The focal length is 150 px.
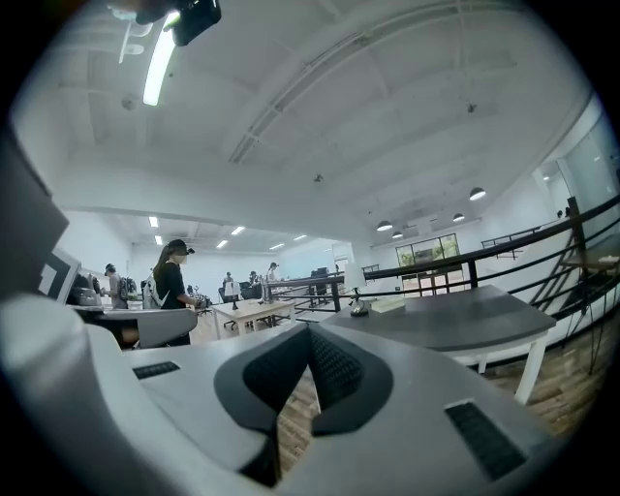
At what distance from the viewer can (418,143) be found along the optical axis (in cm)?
229.4

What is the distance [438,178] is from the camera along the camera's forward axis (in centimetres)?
333.5

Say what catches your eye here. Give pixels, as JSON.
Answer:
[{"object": "lamp", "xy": [356, 295]}]

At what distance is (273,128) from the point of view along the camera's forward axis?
1876mm

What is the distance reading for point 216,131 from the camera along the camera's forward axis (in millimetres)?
1557

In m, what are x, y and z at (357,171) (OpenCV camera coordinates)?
(1.158, -1.837, 3.223)

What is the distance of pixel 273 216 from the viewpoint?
2.752 meters

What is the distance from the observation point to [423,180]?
137.65 inches

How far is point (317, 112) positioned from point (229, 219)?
2.107 meters

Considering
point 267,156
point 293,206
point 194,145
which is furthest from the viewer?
point 293,206

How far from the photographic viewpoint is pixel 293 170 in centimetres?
294.2

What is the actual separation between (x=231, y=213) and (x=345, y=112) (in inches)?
93.77

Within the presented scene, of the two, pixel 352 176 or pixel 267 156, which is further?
pixel 352 176

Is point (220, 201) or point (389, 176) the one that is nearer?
point (220, 201)

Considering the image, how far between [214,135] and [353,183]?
3.291m

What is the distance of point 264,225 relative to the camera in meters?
2.576

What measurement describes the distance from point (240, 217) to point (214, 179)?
733 millimetres

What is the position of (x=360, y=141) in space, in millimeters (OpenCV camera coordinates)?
(965, -2017, 2350)
